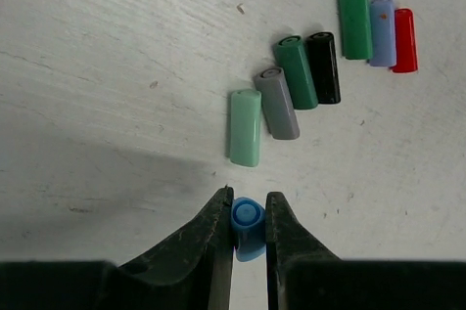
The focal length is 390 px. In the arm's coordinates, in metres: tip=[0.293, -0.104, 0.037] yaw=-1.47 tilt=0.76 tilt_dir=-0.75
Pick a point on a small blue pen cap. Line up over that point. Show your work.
Small blue pen cap: pixel (248, 213)
Where the gripper would land: (221, 176)
Gap right in the picture ≈ -0.012 m (measured parallel to the ground, though from here the point appears right of the landing spot)
Gap up in the picture ≈ 0.005 m (measured parallel to the ground, though from here the point appears below the landing spot)
Picture right, in the arm's axes = (cos(yaw), sin(yaw)) = (cos(-1.47), sin(-1.47)) = (0.101, -0.995)
Picture up, in the arm's axes = (-sin(yaw), cos(yaw)) = (0.995, 0.101)
Move = gap right × picture right + gap up × picture up = -0.012 × (0.101, -0.995) + 0.005 × (0.995, 0.101) = (0.004, 0.012) m
Target = tip + move = (0.293, -0.104) + (0.004, 0.012) = (0.297, -0.092) m
Distance to move = √(0.004² + 0.012²) = 0.013 m
Lined up before moving (within 0.02 m)? 0.013 < 0.02, so yes
